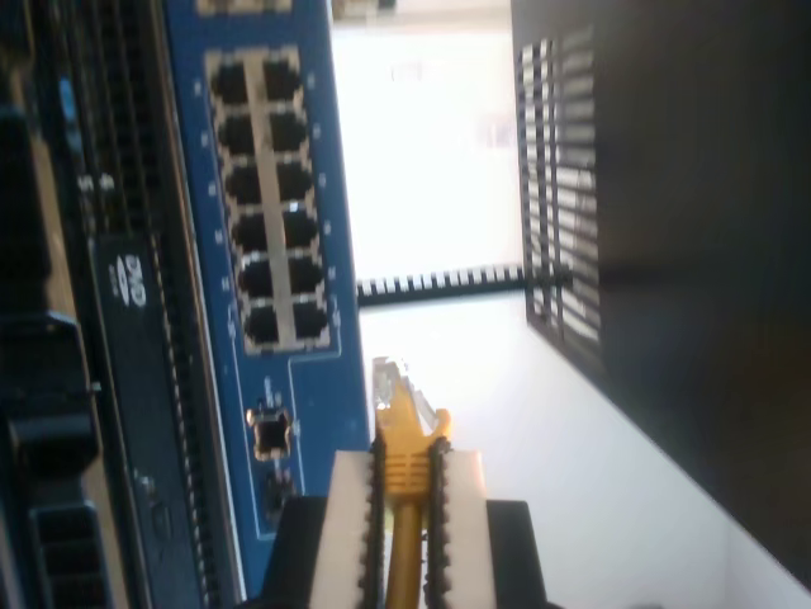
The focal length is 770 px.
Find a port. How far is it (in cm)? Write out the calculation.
Location: (308, 316)
Endpoints: (311, 302), (311, 338)
Apparent span = 338 - 302 = 36 px
True span ~ 1.1 cm
Depth = focal length * true span / apparent span = 770 * 1.1 / 36 = 23.5 cm
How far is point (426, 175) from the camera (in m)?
2.582
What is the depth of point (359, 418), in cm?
24.4
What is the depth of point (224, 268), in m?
0.228
